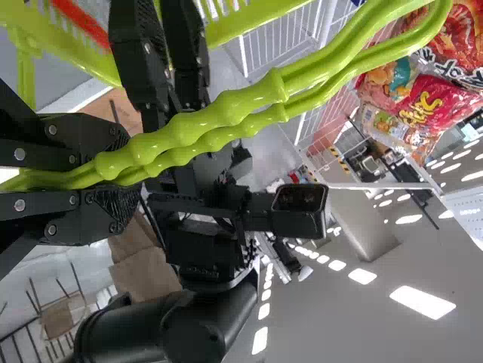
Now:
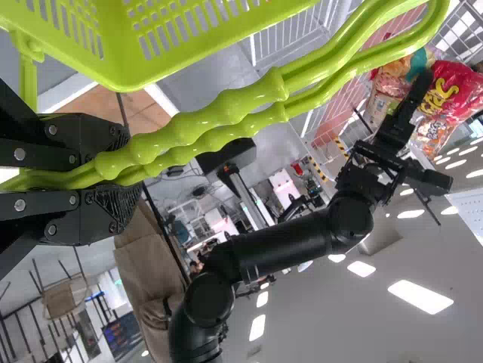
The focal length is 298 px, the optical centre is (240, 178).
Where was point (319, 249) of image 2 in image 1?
moved
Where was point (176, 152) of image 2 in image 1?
[176, 152]
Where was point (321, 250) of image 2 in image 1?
moved
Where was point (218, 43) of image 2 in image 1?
moved
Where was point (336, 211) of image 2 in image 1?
moved
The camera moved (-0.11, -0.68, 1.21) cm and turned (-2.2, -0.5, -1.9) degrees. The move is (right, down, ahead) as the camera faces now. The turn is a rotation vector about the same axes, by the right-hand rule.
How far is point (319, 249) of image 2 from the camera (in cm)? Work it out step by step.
In image 1: it moved, so can't triangulate
Depth by eye ≈ 49.3 cm
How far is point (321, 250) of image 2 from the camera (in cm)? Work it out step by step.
In image 1: it moved, so can't triangulate
Depth by eye ≈ 49.5 cm
